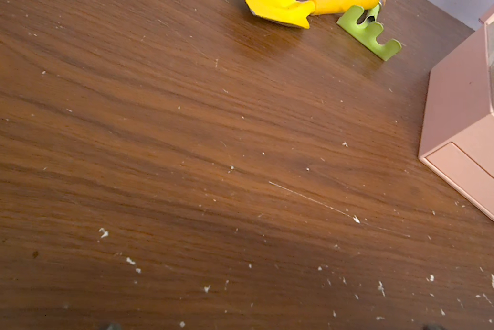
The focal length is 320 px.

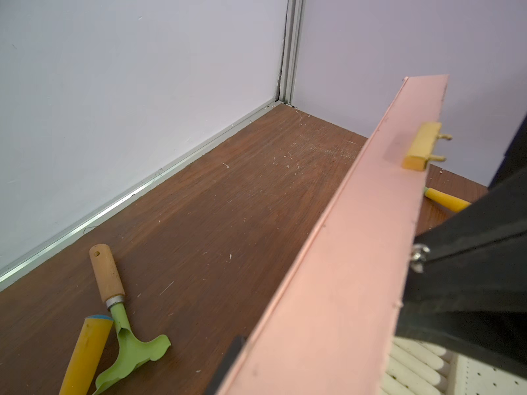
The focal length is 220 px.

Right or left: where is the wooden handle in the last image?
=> left
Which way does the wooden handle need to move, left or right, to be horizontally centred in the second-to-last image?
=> left
